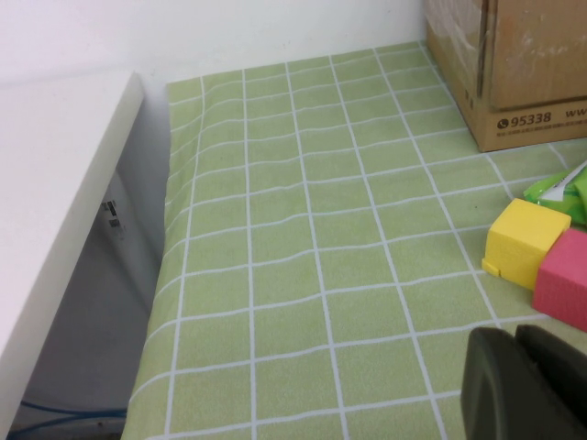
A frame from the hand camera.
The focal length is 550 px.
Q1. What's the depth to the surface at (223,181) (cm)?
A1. Looks like 48.9 centimetres.

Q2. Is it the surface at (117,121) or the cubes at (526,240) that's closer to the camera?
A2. The cubes at (526,240) is nearer the lens.

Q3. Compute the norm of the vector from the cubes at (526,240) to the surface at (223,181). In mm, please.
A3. That's roughly 259 millimetres.

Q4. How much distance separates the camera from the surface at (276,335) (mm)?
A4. The camera is 353 millimetres from the surface at (276,335).

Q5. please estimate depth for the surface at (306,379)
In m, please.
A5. Maybe 0.325 metres.

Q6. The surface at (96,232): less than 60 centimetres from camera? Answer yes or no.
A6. No

